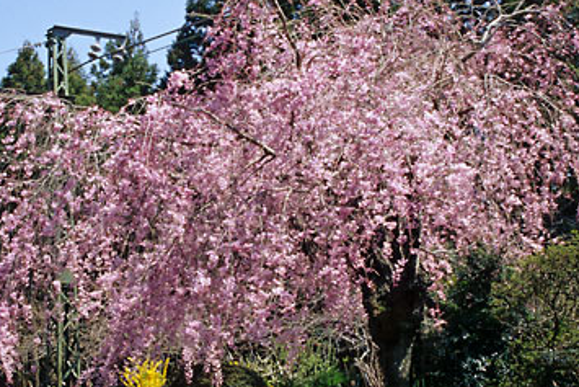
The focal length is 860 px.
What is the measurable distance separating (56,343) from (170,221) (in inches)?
269

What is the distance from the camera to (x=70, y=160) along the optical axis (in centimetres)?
888

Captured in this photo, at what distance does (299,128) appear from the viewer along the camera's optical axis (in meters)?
8.03

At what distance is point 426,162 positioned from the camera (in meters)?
8.04

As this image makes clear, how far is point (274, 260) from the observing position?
7.83 meters

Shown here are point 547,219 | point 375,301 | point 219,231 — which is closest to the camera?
point 219,231

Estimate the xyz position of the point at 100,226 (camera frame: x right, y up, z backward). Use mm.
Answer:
(-1878, -322, -8401)

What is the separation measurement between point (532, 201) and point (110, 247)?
4761 millimetres

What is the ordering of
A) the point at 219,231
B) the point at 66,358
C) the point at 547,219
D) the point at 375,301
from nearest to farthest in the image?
the point at 219,231, the point at 375,301, the point at 547,219, the point at 66,358

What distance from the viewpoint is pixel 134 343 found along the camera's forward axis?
833 centimetres

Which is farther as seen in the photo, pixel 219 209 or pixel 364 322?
pixel 364 322

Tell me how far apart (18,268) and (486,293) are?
18.1ft

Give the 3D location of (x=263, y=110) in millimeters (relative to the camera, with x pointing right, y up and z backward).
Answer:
(-255, 799, -8318)

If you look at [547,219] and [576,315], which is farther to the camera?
[547,219]

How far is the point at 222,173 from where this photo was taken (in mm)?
7987

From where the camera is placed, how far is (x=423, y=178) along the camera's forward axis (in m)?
8.09

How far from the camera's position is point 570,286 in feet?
25.9

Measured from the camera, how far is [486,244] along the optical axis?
953 cm

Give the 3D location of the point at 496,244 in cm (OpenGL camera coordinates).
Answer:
(222, -55, -936)

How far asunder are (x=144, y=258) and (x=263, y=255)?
1332mm

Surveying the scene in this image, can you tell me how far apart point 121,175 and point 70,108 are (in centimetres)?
218

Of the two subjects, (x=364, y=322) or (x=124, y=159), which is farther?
(x=364, y=322)

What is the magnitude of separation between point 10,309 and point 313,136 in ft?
12.4
